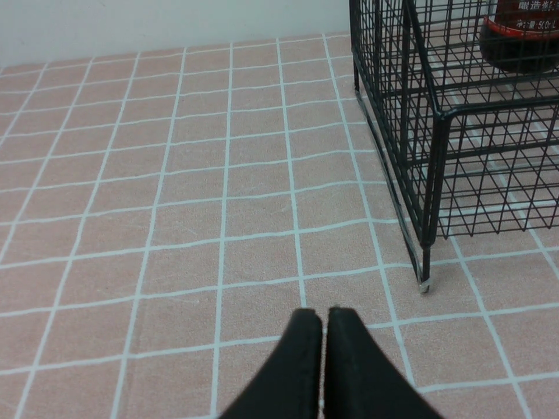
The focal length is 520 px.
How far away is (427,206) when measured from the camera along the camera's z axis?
26.1 cm

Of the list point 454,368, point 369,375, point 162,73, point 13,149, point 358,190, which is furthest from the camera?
point 162,73

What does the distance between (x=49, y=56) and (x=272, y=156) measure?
327 mm

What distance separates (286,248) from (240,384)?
9.7 cm

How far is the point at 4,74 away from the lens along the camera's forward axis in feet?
1.890

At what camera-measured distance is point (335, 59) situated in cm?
52.7

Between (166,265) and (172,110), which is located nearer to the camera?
(166,265)

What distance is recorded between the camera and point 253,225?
35.5cm

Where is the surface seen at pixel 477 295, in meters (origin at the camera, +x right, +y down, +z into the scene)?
(0.113, 0.049, 0.294)

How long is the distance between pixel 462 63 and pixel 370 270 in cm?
27.5

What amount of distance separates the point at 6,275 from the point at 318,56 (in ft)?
1.138

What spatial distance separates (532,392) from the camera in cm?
24.8

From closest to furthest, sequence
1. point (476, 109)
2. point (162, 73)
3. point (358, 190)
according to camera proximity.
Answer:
1. point (476, 109)
2. point (358, 190)
3. point (162, 73)

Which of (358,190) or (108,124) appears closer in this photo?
(358,190)

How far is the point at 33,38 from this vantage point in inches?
22.80

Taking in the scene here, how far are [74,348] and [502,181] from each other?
0.960ft

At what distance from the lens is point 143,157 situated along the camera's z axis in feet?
1.416

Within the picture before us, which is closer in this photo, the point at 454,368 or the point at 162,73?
the point at 454,368

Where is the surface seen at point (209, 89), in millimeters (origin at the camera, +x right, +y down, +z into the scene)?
(-65, -114, 505)

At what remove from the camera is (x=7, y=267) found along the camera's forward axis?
348 mm

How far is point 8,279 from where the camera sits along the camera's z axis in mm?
340

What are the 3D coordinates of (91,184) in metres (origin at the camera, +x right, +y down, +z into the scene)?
(-0.142, -0.019, 0.410)

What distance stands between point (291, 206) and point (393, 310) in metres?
0.110
